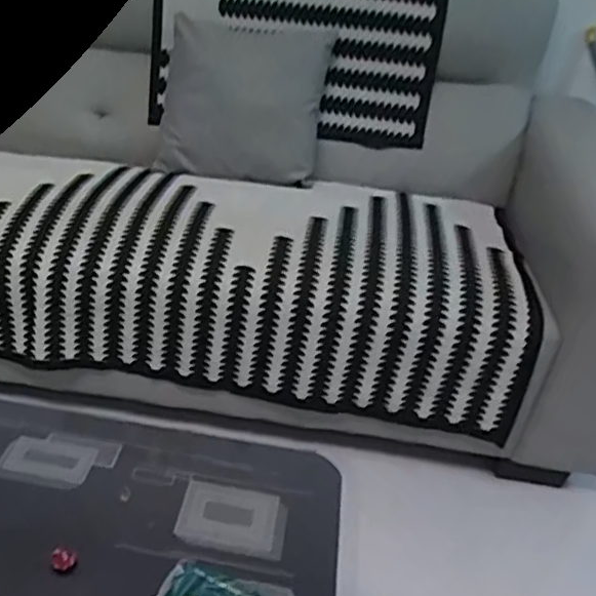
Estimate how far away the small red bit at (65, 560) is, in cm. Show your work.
Edges: (62, 547), (62, 574)
Real size ≈ 2.9 cm
Size in the image = 574 − 547 = 27 px
Focal length ≈ 690 px
Distance = focal length × real size ÷ size in the image = 690 × 2.9 ÷ 27 = 74.1 cm
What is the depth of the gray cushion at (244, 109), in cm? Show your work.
Edges: (165, 92), (319, 114)
Real size ≈ 35.8 cm
Size in the image = √((319 − 165)² + (114 − 92)²) = 156 px
Distance = focal length × real size ÷ size in the image = 690 × 35.8 ÷ 156 = 158.3 cm
